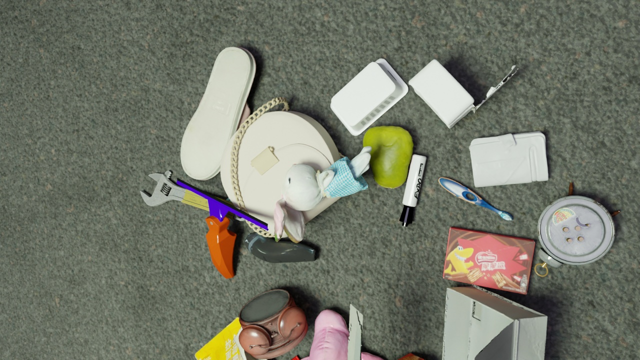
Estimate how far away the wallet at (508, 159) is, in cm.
74.0
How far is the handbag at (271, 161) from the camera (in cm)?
84.5
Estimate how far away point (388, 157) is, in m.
0.770
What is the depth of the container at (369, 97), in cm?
80.3
